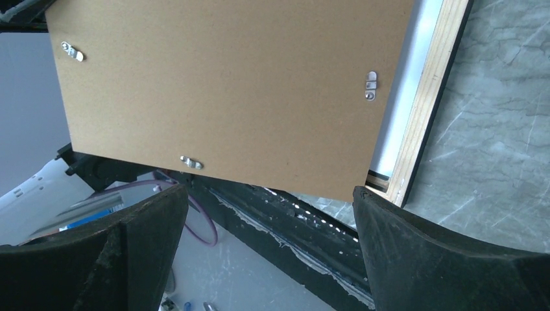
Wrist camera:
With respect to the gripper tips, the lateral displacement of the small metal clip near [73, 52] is 18.1 cm left.
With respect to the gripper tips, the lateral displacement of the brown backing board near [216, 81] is 5.0 cm left.
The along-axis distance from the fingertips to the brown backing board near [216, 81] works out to 12.4 cm.
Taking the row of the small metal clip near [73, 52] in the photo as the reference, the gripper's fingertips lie below it.
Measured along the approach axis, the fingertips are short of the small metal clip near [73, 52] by 15.0 cm.
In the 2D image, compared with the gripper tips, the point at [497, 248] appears lower.
